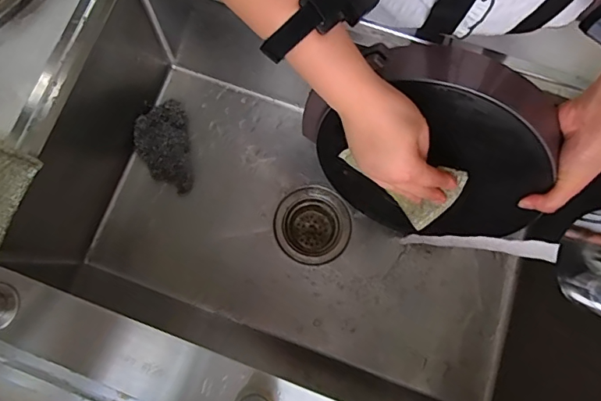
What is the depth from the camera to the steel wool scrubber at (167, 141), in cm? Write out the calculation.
Opposite edges: (170, 99), (178, 194)
True size across the view ≈ 14.1 cm
Size in pixels = √((178 - 170)² + (194 - 99)²) = 95 px
Focal length ≈ 460 px
Distance from the camera = focal length × true size / size in pixels = 460 × 14.1 / 95 = 68.3 cm
